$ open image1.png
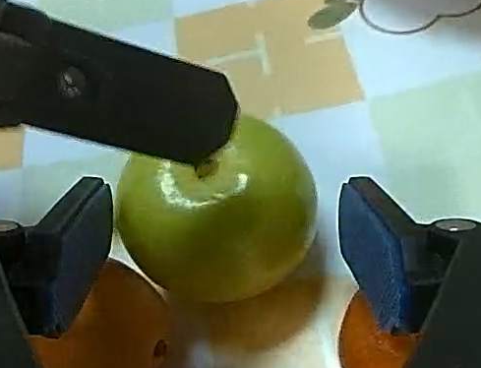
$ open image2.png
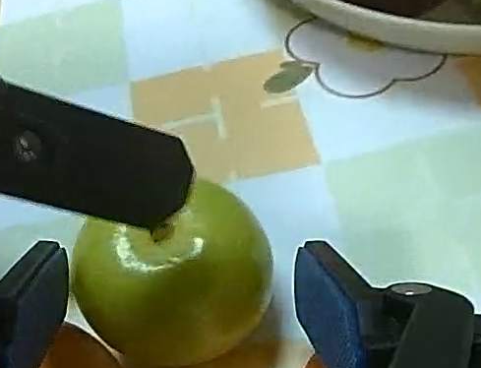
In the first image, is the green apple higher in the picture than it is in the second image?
yes
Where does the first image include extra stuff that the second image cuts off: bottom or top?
bottom
